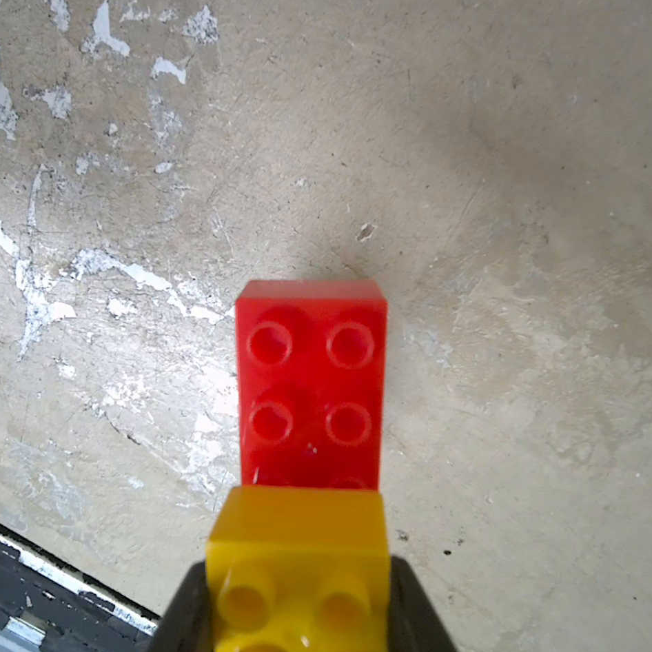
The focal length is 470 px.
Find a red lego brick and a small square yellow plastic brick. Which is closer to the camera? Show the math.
Red lego brick: pixel (311, 328), depth ≈ 10.2 cm
Small square yellow plastic brick: pixel (298, 543), depth ≈ 8.0 cm
Depths: 8.0 < 10.2
Closer: small square yellow plastic brick
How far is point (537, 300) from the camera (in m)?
0.228
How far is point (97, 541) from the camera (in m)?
0.278
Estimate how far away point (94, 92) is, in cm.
21.3
